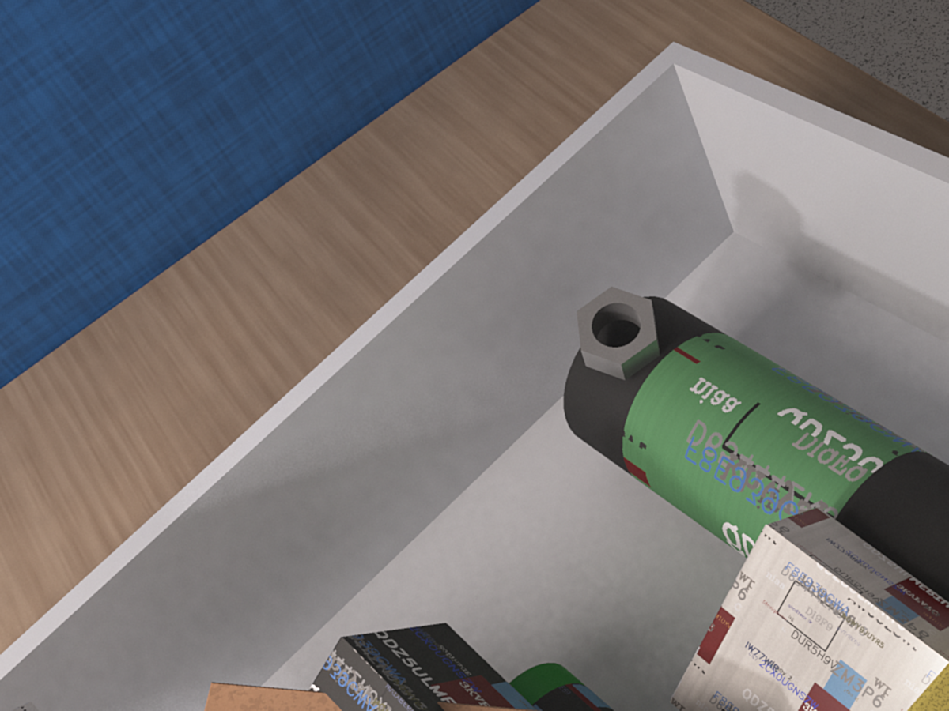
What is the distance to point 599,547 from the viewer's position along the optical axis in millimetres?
705

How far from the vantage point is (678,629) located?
664 mm

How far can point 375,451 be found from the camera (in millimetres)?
704

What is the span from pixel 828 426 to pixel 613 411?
0.324ft

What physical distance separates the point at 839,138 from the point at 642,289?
153 millimetres

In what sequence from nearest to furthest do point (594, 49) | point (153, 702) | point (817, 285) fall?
point (153, 702)
point (817, 285)
point (594, 49)

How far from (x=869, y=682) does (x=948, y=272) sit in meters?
0.210

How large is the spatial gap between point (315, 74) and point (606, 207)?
286 millimetres

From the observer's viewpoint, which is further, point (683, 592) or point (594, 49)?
point (594, 49)

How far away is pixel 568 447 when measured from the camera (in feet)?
2.454

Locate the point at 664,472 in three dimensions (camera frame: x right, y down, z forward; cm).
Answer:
(8.0, 4.9, 65.0)

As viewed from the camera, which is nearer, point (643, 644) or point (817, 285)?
point (643, 644)

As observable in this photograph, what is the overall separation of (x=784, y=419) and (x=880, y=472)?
47 mm

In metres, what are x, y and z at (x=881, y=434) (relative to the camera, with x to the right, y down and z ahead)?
(0.160, 0.031, 0.608)

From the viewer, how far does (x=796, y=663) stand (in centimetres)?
54.1

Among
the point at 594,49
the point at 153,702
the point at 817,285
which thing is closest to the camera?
the point at 153,702

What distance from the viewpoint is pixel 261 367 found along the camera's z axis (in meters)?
0.868

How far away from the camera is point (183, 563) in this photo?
0.662 meters

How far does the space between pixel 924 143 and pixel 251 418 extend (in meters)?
0.384

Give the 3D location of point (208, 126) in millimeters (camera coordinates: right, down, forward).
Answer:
(-159, -137, 925)

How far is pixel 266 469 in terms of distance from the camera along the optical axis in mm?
668

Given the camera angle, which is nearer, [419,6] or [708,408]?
[708,408]

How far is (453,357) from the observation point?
709mm
